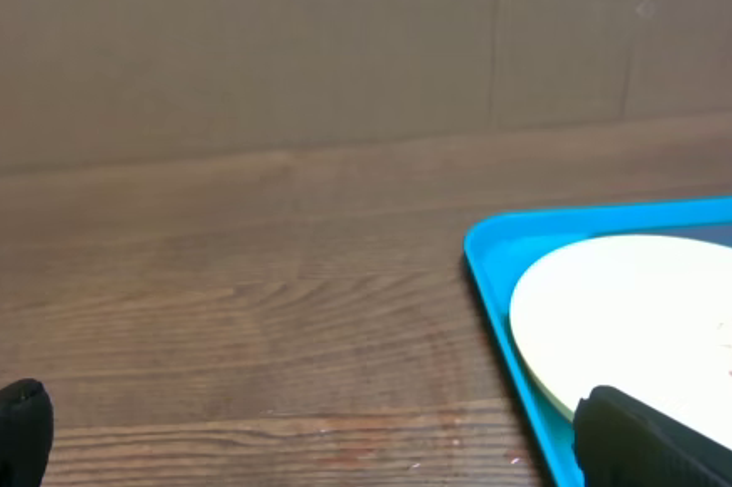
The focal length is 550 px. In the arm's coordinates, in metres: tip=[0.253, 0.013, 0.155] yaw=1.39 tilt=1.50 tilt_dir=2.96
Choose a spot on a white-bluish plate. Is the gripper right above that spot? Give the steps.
White-bluish plate: at (675, 318)
Going straight down, the gripper lands: below the picture
Error right in the picture ≈ 0.203 m
Error up in the picture ≈ 0.183 m
Picture right, in the arm's axes = (cos(yaw), sin(yaw)) = (cos(1.39), sin(1.39)) = (0.180, 0.984)
Picture up, in the arm's axes = (-sin(yaw), cos(yaw)) = (-0.984, 0.180)
Move = error right * picture right + error up * picture up = 0.203 * (0.180, 0.984) + 0.183 * (-0.984, 0.180) = (-0.144, 0.233) m
Goal = tip + move = (0.253, 0.013) + (-0.144, 0.233) = (0.109, 0.246) m
Length of the move = sqrt((-0.144)^2 + 0.233^2) = 0.274 m
Lined up (within 0.02 m)? 0.274 >= 0.02, so no
